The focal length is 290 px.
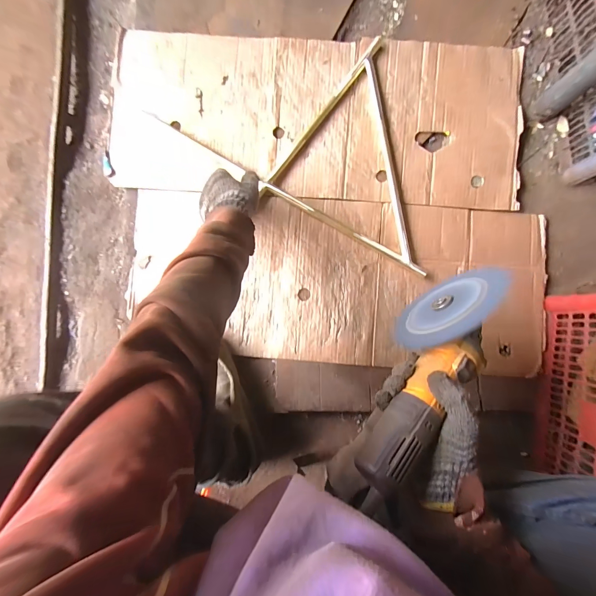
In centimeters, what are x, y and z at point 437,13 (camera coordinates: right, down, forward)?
(27.7, -56.4, 57.7)

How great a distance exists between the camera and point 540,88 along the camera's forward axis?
576mm

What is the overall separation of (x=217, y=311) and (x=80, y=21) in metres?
0.80

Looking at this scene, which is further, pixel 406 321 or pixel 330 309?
pixel 330 309

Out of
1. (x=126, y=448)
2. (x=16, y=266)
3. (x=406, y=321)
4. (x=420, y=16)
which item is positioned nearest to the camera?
(x=126, y=448)

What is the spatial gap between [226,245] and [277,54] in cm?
49.4

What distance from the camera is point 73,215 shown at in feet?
2.07

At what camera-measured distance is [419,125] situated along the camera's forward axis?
585 mm

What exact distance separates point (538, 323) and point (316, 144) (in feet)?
1.86

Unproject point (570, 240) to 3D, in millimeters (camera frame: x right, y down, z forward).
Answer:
(552, -116, 590)

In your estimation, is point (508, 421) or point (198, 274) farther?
point (508, 421)

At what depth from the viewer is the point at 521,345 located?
57.1cm

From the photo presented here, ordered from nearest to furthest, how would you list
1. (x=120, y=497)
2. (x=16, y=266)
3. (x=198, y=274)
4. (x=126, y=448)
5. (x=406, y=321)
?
(x=120, y=497), (x=126, y=448), (x=198, y=274), (x=406, y=321), (x=16, y=266)

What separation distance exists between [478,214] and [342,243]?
0.915 feet

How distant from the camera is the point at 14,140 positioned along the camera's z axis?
0.66 meters

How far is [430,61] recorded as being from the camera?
1.902ft

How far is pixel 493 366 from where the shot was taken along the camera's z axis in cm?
58.6

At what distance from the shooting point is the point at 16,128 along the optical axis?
0.66 meters

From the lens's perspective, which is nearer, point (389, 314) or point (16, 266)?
point (389, 314)

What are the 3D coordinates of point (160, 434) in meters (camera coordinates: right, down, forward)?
(-0.089, 0.089, 0.188)

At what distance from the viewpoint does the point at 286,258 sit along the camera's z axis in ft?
1.98

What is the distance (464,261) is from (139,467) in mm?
623

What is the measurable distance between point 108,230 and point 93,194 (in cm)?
8.2
